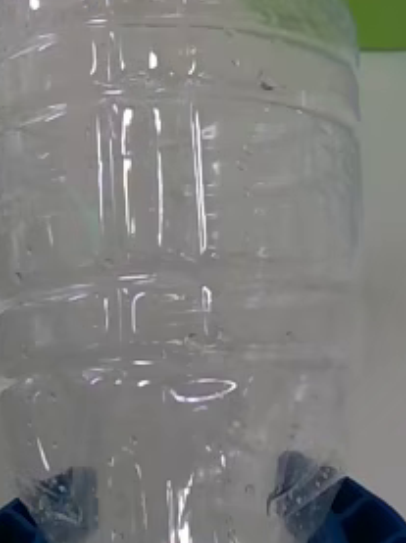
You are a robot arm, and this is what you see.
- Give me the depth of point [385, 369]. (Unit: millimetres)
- Point [385, 369] lies at roughly 268 millimetres from the camera.
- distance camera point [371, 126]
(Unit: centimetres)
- Relative to the camera, point [371, 126] sits at a depth of 34.4 centimetres.
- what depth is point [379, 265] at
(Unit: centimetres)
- The camera sees point [379, 265] at a depth of 29.5 centimetres.
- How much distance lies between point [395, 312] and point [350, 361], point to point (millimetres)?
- Taking depth into account, point [395, 312] and point [350, 361] are 27 millimetres apart.
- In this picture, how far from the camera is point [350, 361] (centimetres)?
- Measured from the camera, point [350, 361] is 27.0 centimetres away.
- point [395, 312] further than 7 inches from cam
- Yes
